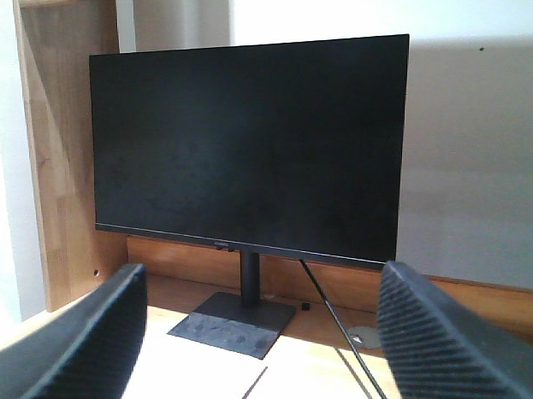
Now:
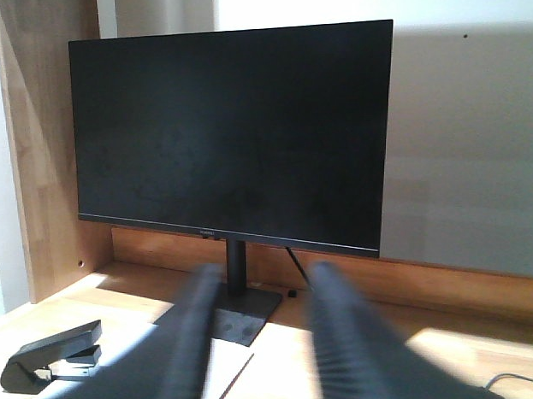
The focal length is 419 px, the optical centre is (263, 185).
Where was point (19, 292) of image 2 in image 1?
[35, 300]
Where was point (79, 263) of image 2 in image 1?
[95, 272]
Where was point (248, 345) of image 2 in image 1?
[261, 358]
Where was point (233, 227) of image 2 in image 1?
[247, 239]
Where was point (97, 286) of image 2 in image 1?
hidden
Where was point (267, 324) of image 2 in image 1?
[280, 337]
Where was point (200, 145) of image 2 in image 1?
[216, 157]
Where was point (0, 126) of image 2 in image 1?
[21, 138]
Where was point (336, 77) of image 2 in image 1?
[352, 90]
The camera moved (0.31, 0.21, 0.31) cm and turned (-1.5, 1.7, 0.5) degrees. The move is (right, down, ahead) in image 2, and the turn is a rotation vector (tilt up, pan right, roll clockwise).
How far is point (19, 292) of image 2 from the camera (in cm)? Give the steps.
Same point in image 1: (35, 300)
Lens distortion: small
Without the rotation = (35, 300) rotated by (1.5, -1.7, -0.5) degrees = (21, 292)
Parallax in x = 21 − 19 = 2 px, too small to triangulate
Estimated depth ≈ 83.9 cm
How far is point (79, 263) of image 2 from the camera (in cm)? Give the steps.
Same point in image 1: (95, 272)
Lens distortion: small
Without the rotation = (95, 272) rotated by (1.5, -1.7, -0.5) degrees = (82, 263)
Parallax in x = 82 − 79 = 3 px, too small to triangulate
Estimated depth ≈ 88.2 cm
